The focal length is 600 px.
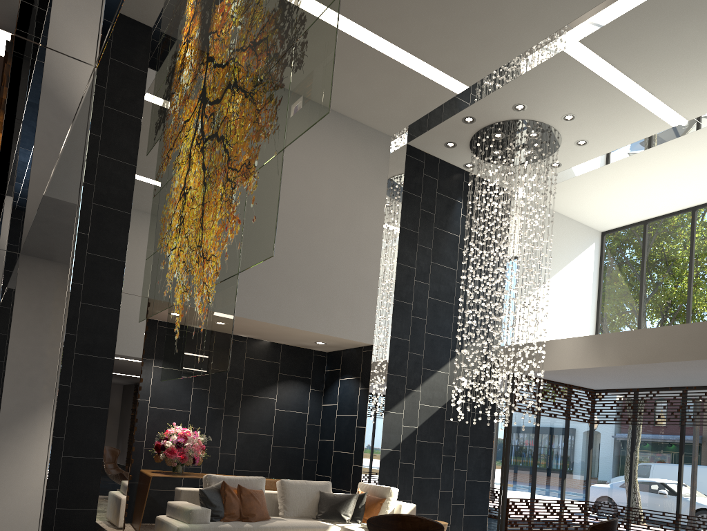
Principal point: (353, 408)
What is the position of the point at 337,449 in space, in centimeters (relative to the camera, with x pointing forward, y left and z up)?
(915, 25, -63)

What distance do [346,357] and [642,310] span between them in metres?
5.72

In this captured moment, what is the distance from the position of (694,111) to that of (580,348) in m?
3.37

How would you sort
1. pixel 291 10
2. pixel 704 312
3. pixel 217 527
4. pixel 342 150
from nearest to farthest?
1. pixel 291 10
2. pixel 217 527
3. pixel 342 150
4. pixel 704 312

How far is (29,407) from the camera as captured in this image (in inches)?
94.0

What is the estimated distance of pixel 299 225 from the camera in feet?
26.2

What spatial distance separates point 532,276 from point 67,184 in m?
7.08

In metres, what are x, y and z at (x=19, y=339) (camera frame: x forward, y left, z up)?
(2.37, 1.33, 0.28)

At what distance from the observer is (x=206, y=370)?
3678 mm

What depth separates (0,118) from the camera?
92.0 inches

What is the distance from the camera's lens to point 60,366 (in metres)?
2.45

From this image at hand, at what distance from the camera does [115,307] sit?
6690 mm

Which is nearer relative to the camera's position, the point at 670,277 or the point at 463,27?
the point at 463,27

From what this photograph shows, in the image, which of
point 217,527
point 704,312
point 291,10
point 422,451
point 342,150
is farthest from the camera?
point 704,312

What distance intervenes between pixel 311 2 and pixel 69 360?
15.5 feet

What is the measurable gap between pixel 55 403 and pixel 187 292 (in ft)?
6.30

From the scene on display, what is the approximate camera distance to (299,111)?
2967 mm

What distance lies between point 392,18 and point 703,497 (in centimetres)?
835

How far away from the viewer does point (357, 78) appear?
7.54 m

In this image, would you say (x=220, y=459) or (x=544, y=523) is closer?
(x=220, y=459)

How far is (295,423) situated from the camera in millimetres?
9405

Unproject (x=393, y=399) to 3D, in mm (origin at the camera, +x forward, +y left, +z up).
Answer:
(8862, -601, 130)

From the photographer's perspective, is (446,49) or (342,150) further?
(342,150)
